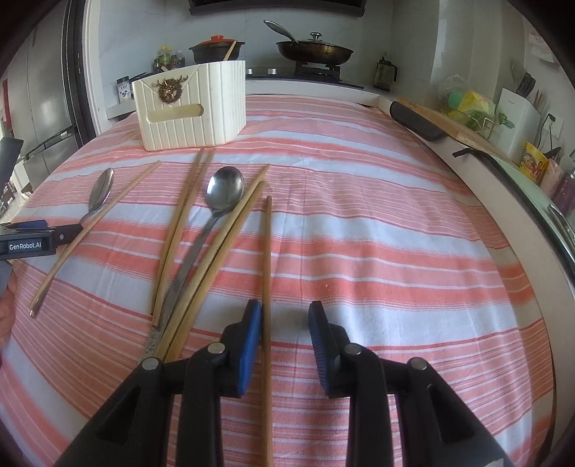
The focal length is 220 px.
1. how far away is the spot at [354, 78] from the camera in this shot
around 904 millimetres
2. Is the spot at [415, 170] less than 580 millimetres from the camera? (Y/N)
Y
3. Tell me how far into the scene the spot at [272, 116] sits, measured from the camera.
around 379 millimetres
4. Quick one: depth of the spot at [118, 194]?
around 200 millimetres
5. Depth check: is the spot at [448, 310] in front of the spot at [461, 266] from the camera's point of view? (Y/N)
Y
